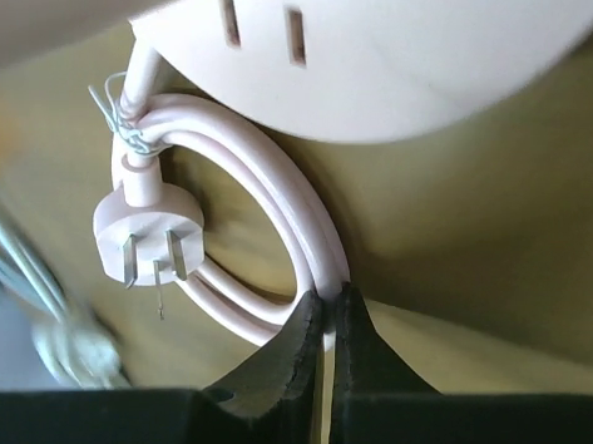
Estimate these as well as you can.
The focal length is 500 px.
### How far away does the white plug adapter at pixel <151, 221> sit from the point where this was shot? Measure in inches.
6.4

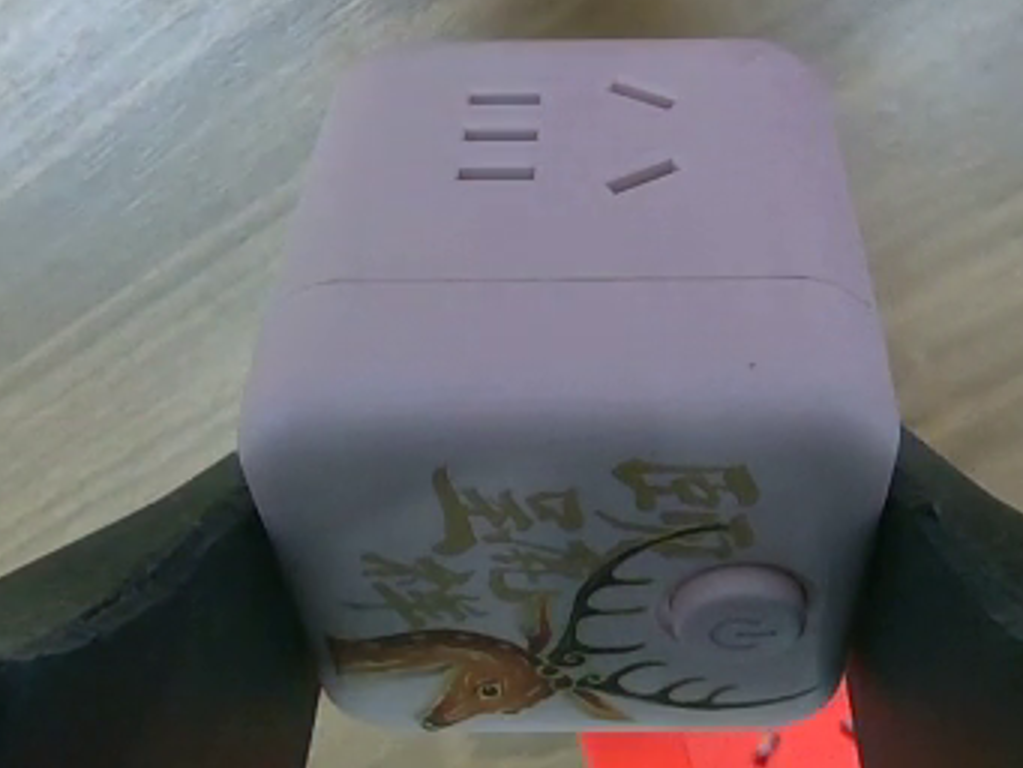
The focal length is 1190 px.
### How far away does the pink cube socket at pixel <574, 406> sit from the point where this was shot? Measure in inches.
3.9

